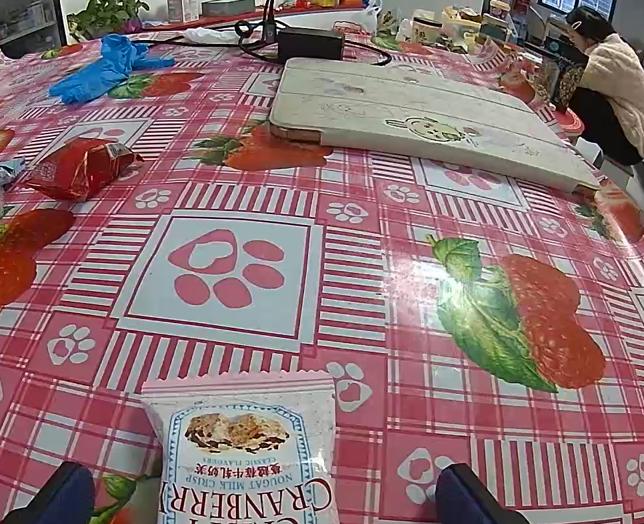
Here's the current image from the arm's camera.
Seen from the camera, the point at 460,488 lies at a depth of 8.7 cm.
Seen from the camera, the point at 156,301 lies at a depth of 14.4 cm.
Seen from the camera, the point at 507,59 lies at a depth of 44.6 cm.
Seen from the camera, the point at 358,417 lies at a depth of 12.0 cm.
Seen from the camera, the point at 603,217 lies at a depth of 24.7 cm.
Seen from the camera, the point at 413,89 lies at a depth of 33.5 cm.
